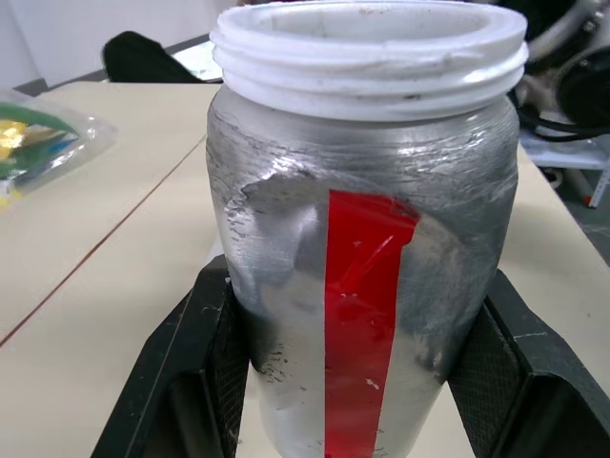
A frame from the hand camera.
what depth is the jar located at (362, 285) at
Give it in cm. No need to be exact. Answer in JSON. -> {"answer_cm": 6}
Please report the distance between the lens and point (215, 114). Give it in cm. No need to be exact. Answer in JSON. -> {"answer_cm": 6}
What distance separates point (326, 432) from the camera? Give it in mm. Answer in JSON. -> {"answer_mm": 79}
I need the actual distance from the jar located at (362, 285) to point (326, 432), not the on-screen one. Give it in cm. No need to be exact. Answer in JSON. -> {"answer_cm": 4}
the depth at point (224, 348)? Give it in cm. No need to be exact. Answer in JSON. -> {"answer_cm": 7}
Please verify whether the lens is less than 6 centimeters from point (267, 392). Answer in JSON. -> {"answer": false}
